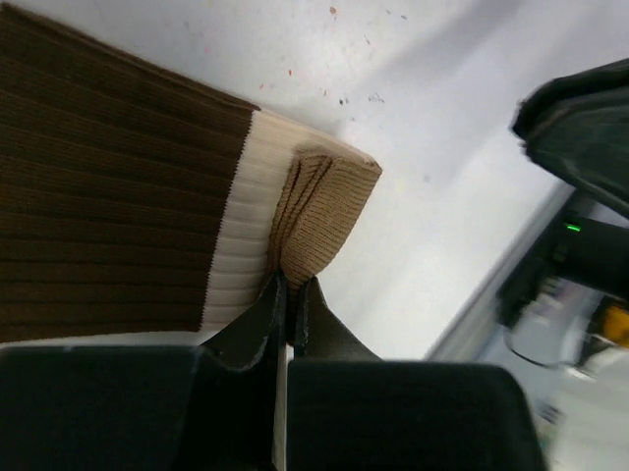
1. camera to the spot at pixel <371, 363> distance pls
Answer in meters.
0.033
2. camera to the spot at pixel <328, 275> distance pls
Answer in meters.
0.180
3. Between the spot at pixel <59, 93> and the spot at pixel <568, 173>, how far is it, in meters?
0.118
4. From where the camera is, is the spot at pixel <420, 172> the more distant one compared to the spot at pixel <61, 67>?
yes
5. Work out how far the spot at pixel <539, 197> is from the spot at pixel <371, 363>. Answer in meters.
0.350
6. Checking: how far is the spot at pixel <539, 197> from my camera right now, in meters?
0.325
